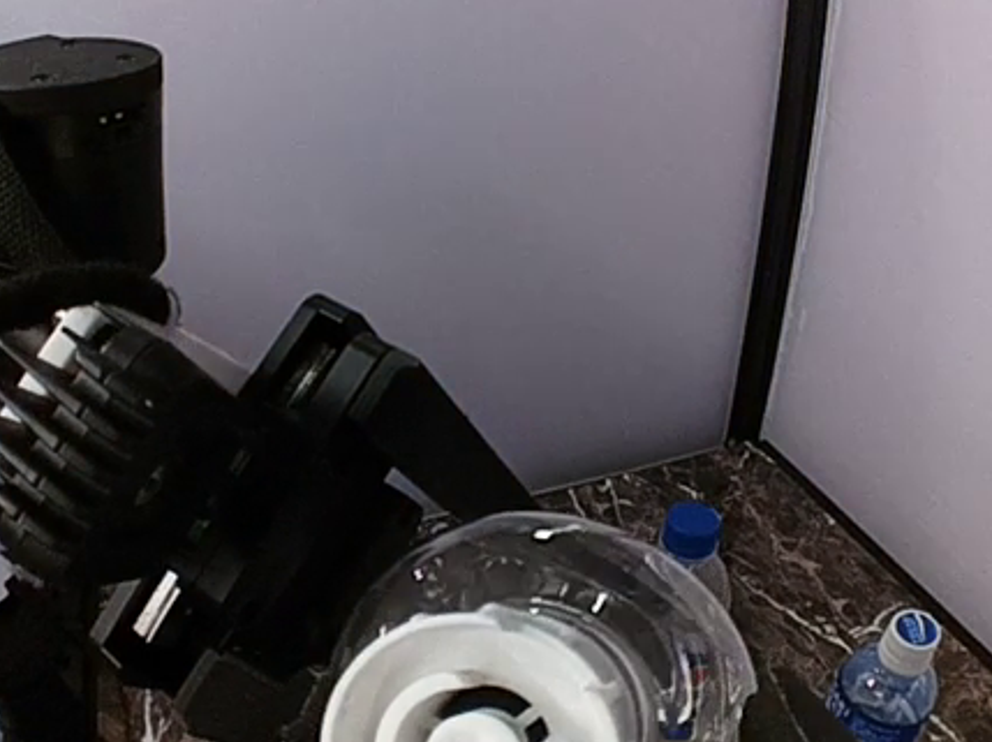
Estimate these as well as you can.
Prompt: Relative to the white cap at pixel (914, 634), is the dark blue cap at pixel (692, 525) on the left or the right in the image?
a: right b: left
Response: b: left

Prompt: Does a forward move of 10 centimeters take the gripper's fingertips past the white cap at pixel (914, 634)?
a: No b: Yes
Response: a: No

